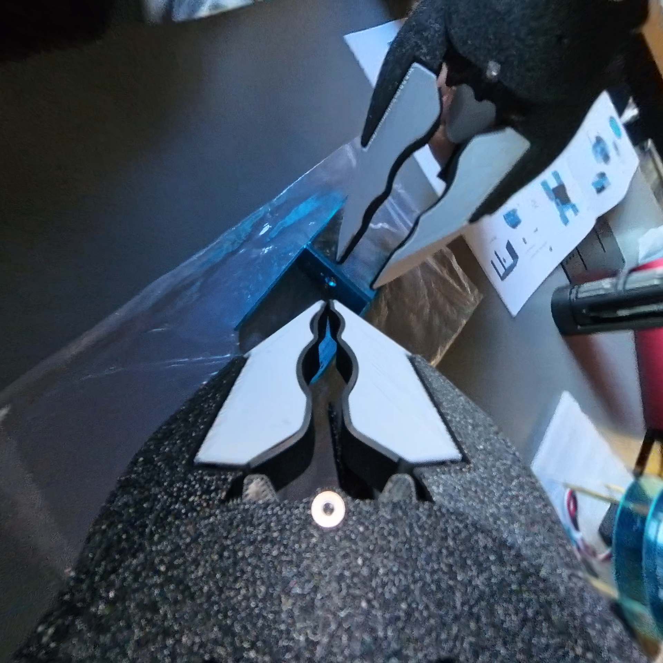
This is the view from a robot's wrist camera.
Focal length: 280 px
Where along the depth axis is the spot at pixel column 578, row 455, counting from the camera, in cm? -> 28.1 centimetres
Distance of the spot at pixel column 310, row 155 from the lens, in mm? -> 205 millimetres
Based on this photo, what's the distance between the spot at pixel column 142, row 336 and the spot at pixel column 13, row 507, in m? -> 0.089 metres
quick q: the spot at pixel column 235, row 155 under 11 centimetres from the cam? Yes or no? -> No
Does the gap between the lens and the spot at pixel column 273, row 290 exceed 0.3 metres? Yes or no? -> No
